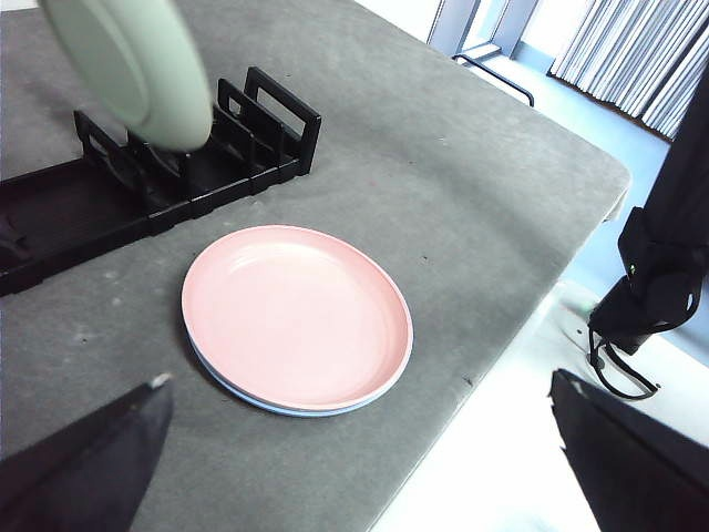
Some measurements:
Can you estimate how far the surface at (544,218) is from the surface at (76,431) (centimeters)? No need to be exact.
70
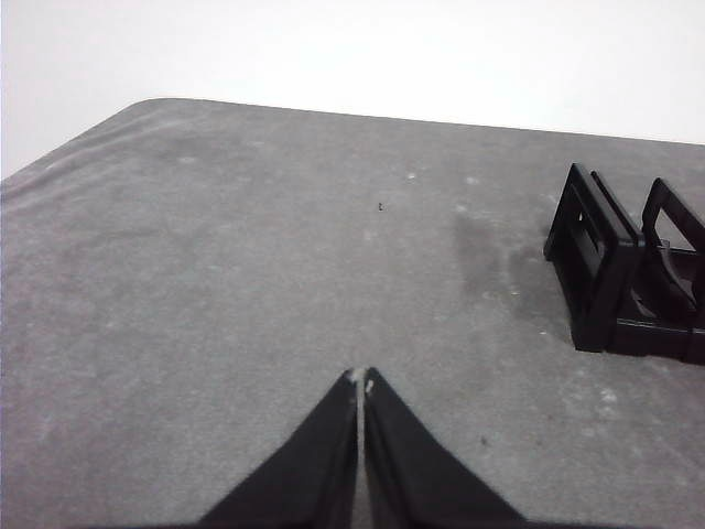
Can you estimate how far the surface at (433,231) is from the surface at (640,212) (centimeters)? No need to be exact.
22
